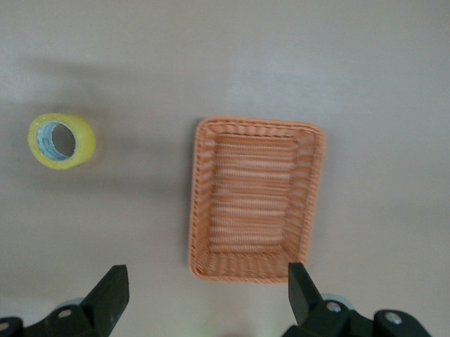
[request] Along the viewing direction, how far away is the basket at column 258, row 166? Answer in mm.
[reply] 578 millimetres
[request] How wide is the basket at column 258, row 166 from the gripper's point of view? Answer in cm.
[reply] 24.3 centimetres
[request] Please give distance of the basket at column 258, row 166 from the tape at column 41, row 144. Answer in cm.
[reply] 43.6 centimetres
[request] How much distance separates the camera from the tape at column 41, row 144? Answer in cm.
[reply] 52.9 centimetres
